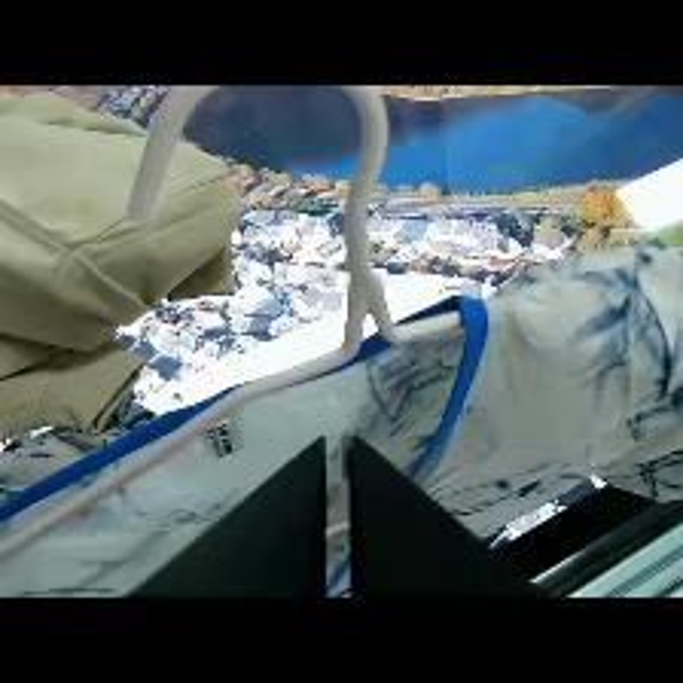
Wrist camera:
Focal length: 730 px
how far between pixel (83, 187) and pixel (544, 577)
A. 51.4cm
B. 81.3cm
A
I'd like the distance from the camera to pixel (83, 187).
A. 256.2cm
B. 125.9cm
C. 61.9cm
C
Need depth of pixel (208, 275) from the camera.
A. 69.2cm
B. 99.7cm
A
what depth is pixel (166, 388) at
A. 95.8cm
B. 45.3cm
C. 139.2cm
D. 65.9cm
D
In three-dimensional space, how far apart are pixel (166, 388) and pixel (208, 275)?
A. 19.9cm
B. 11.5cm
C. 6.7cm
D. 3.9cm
B
